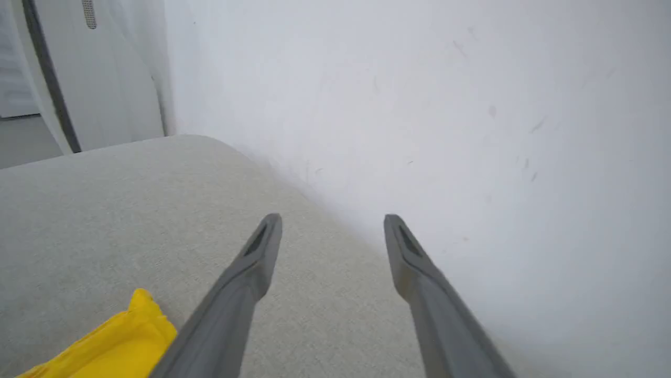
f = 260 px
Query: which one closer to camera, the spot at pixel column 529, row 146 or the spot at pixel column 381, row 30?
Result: the spot at pixel column 529, row 146
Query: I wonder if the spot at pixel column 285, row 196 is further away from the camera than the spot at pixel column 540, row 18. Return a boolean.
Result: True
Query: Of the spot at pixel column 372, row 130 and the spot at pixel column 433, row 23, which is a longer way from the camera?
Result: The spot at pixel column 372, row 130 lies farther out.
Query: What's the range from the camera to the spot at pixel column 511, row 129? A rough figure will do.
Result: Approximately 36 centimeters.
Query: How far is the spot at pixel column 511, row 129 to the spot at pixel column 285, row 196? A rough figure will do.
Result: ~37 centimeters
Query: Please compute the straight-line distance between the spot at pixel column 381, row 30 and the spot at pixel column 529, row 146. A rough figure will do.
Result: Straight line: 29 centimeters.
